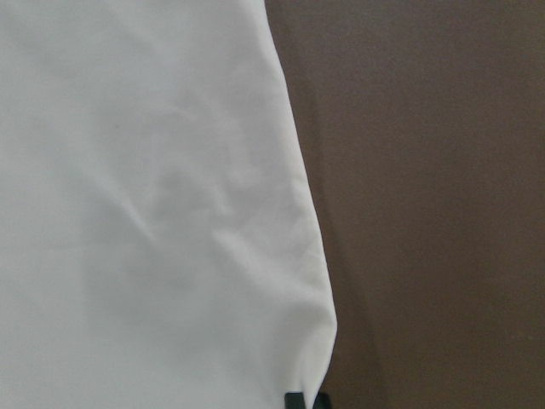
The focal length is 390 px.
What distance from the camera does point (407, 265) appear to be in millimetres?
161

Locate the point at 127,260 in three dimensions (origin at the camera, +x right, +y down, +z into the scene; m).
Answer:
(-0.064, 0.025, 0.172)

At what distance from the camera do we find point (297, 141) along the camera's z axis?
17.2 cm

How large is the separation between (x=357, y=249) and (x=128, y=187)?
0.104 meters

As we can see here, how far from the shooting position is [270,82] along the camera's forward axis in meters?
0.176

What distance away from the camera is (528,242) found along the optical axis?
0.516 ft

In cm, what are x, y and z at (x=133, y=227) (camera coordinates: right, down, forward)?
(-6.2, 1.1, 17.4)

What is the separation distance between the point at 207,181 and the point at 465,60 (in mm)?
123

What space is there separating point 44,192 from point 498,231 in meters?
0.197

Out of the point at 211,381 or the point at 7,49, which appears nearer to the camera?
the point at 211,381

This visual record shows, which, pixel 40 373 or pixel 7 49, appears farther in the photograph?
pixel 7 49

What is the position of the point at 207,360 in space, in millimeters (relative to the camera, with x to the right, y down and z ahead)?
(-27, 65, 163)

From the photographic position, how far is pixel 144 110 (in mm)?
181

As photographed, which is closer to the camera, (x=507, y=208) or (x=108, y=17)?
(x=507, y=208)

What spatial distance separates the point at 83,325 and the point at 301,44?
0.156m

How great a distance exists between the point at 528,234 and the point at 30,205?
21.4 cm

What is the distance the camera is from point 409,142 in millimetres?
167

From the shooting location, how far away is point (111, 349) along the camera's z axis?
166mm

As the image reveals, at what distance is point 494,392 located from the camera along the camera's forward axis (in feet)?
0.497

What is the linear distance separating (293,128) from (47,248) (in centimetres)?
12.2

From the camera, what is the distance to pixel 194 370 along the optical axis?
163 mm
